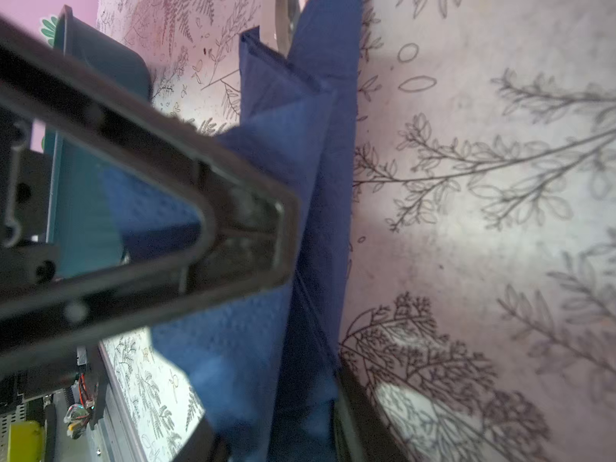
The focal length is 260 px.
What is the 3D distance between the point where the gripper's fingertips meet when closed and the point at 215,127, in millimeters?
140

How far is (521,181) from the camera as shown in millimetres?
69

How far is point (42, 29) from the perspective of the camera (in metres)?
0.440

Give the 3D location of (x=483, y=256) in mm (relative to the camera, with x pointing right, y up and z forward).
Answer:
(47, -6, 73)

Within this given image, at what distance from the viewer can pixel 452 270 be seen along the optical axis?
0.077m

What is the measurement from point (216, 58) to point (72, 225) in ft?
0.633

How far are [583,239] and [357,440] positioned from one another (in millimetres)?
66

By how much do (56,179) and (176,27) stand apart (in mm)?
155

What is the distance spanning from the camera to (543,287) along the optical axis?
0.215 feet

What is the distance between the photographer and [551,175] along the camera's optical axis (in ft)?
0.214

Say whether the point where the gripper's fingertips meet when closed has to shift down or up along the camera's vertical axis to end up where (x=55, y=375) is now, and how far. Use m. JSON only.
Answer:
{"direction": "down", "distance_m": 0.128}

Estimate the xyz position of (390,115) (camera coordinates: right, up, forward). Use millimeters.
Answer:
(28, 37, 90)

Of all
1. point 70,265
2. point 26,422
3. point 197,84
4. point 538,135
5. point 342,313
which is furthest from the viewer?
point 26,422

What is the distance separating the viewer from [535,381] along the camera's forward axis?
0.216ft

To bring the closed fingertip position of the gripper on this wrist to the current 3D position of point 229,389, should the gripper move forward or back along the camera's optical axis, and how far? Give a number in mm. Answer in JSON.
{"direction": "back", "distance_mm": 29}

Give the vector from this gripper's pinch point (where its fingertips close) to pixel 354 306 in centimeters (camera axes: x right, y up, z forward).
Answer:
(2.4, 2.3, 0.1)

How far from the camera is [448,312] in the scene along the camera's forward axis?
3.05 inches

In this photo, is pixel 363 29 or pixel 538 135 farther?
pixel 363 29

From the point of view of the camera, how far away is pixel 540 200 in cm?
6.6

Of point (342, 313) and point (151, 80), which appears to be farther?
point (151, 80)

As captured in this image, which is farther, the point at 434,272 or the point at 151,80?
the point at 151,80

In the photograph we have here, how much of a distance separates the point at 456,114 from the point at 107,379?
1.348ft

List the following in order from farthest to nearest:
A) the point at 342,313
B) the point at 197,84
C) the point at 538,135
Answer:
the point at 197,84 → the point at 342,313 → the point at 538,135

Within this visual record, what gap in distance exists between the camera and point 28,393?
0.299 meters

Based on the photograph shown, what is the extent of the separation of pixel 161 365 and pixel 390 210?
0.212m

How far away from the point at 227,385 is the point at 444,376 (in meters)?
0.061

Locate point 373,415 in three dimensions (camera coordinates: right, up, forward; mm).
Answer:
(17, -44, 69)
